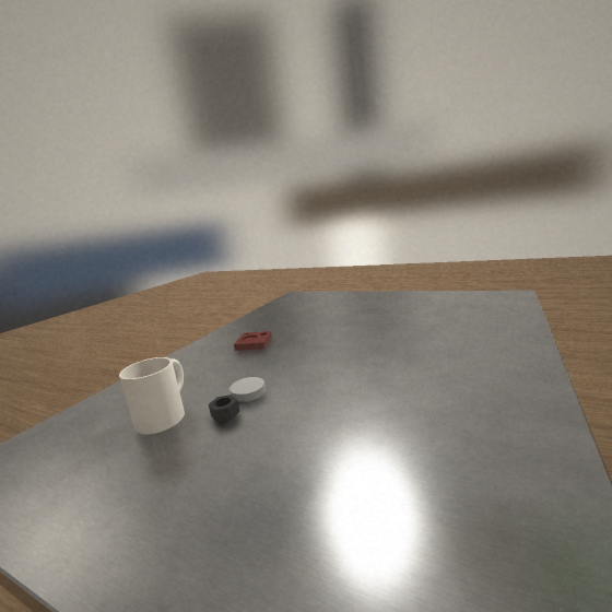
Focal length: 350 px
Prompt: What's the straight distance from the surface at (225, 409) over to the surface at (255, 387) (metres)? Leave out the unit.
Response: 0.074

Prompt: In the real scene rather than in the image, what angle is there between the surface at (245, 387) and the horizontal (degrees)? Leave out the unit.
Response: 1

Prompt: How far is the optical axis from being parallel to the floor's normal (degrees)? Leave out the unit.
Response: 75

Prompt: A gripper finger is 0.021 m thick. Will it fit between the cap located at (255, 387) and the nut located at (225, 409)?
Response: No.

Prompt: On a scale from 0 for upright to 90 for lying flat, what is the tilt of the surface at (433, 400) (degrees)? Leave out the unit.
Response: 90

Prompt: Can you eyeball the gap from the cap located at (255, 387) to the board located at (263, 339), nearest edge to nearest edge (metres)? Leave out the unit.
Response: 0.163

